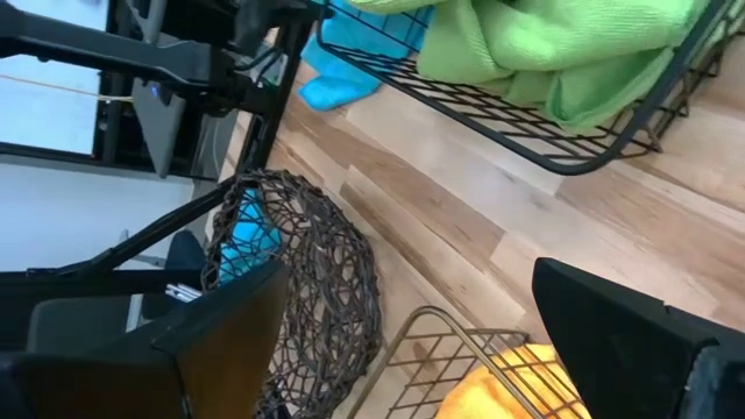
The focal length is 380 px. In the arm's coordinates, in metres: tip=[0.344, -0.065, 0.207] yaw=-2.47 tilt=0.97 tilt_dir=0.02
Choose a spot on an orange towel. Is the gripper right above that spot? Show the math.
Orange towel: at (480, 399)
Where the gripper would land: (642, 275)
Error right in the image ≈ -0.063 m
Error up in the image ≈ -0.073 m
Image right, in the arm's axes = (cos(yaw), sin(yaw)) = (cos(-2.47), sin(-2.47)) = (-0.783, -0.622)
Image up, in the arm's axes = (-sin(yaw), cos(yaw)) = (0.622, -0.783)
Move = error right × image right + error up × image up = -0.063 × (-0.783, -0.622) + (-0.073) × (0.622, -0.783) = (0.004, 0.096) m
New position = tip + move = (0.344, -0.065) + (0.004, 0.096) = (0.348, 0.031) m
Distance to move = √(0.004² + 0.096²) = 0.096 m
Lined up (within 0.02 m)? 0.096 ≥ 0.02, so no
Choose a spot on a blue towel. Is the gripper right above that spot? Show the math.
Blue towel: at (342, 85)
Where the gripper would land: (642, 275)
Error right in the image ≈ -0.302 m
Error up in the image ≈ 0.242 m
Image right, in the arm's axes = (cos(yaw), sin(yaw)) = (cos(-2.47), sin(-2.47)) = (-0.783, -0.622)
Image up, in the arm's axes = (-sin(yaw), cos(yaw)) = (0.622, -0.783)
Move = error right × image right + error up × image up = -0.302 × (-0.783, -0.622) + 0.242 × (0.622, -0.783) = (0.387, -0.002) m
New position = tip + move = (0.344, -0.065) + (0.387, -0.002) = (0.731, -0.067) m
Distance to move = √(0.387² + (-0.002)²) = 0.387 m
Lined up (within 0.02 m)? 0.387 ≥ 0.02, so no
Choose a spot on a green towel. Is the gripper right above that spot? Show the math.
Green towel: at (573, 56)
Where the gripper would land: (642, 275)
Error right in the image ≈ 0.004 m
Error up in the image ≈ 0.117 m
Image right, in the arm's axes = (cos(yaw), sin(yaw)) = (cos(-2.47), sin(-2.47)) = (-0.783, -0.622)
Image up, in the arm's axes = (-sin(yaw), cos(yaw)) = (0.622, -0.783)
Move = error right × image right + error up × image up = 0.004 × (-0.783, -0.622) + 0.117 × (0.622, -0.783) = (0.070, -0.094) m
New position = tip + move = (0.344, -0.065) + (0.070, -0.094) = (0.414, -0.159) m
Distance to move = √(0.070² + (-0.094)²) = 0.117 m
Lined up (within 0.02 m)? 0.117 ≥ 0.02, so no
